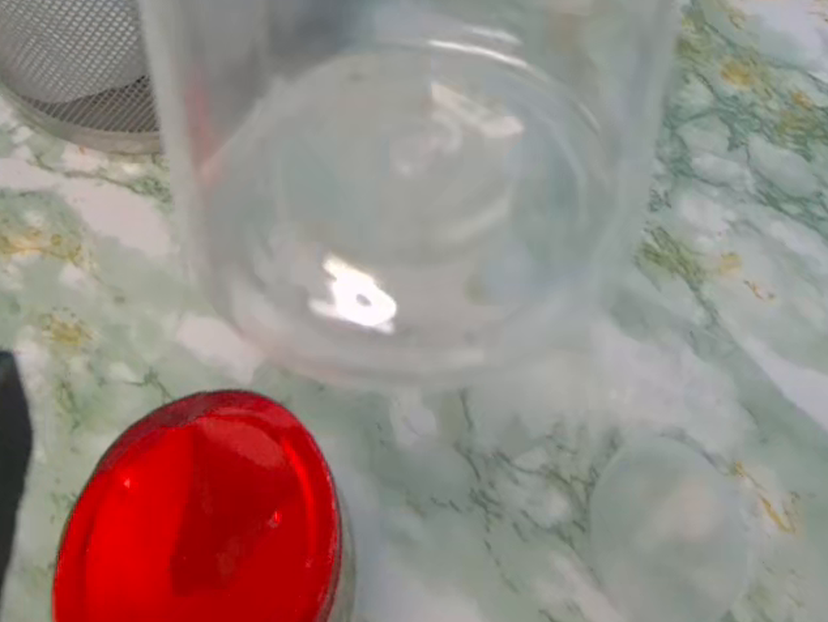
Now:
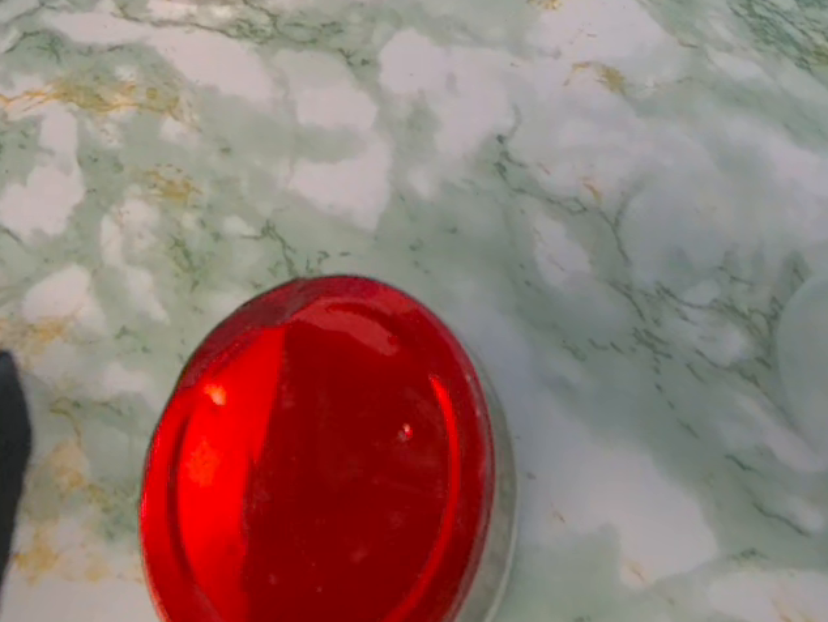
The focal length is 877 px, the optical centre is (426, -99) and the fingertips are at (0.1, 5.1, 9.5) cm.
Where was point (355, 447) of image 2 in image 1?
[235, 540]
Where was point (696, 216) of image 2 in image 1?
[534, 389]
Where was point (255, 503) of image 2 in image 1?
[151, 575]
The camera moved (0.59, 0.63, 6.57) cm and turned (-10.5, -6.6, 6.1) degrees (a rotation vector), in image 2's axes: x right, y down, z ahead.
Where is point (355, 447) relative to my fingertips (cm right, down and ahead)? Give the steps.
In image 1: (235, 540)
Lens distortion: small, but non-square pixels can throw off triangulation
Depth by eye ≈ 15.6 cm
Right of the camera ≈ -1.3 cm
Down from the camera ≈ 9.1 cm
Offset = (right, down, depth) - fingertips = (-1.3, 9.1, 15.6) - (0.1, 5.1, 9.5) = (-1.4, 4.0, 6.1) cm
If I closed now, would that point be between the fingertips? no
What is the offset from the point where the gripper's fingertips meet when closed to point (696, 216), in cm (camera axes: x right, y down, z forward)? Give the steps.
In image 1: (534, 389)
Lens distortion: small, but non-square pixels can throw off triangulation
Depth by eye ≈ 31.0 cm
Right of the camera ≈ 9.5 cm
Down from the camera ≈ 10.4 cm
Offset = (right, down, depth) - fingertips = (9.5, 10.4, 31.0) - (0.1, 5.1, 9.5) = (9.4, 5.3, 21.5) cm
If I closed now, would that point be between the fingertips? no
